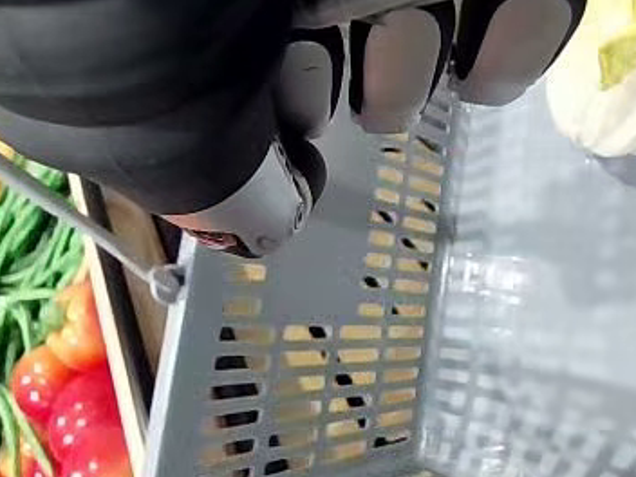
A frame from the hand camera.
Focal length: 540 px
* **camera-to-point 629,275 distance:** 26.0 cm
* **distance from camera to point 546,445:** 28.8 cm
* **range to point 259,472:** 27.7 cm
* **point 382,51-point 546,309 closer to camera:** point 382,51
